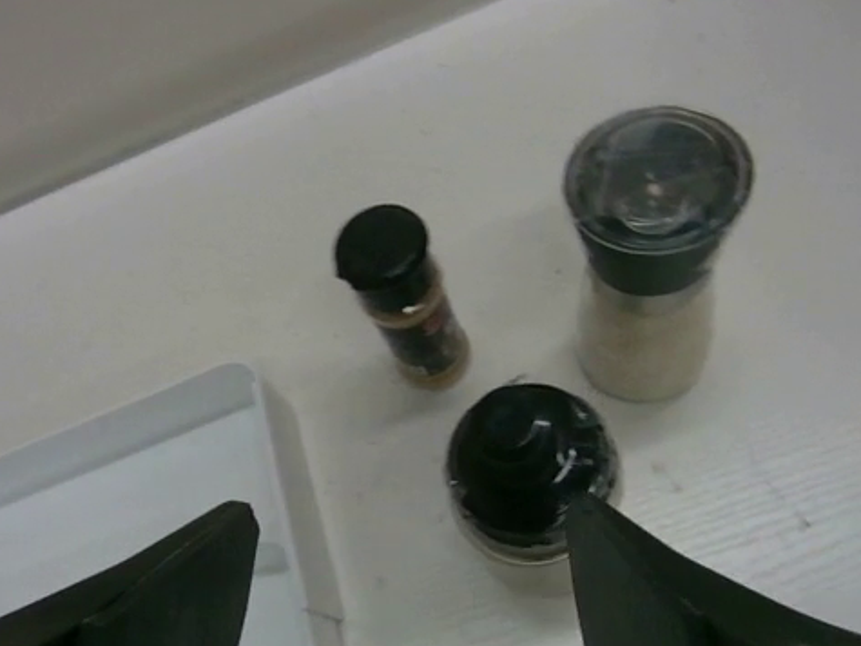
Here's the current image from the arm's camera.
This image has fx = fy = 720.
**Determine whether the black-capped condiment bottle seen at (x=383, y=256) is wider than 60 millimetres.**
no

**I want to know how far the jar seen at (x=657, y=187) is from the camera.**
I'd say 240 millimetres.

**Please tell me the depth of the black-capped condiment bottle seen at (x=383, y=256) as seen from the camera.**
Estimated at 289 millimetres.

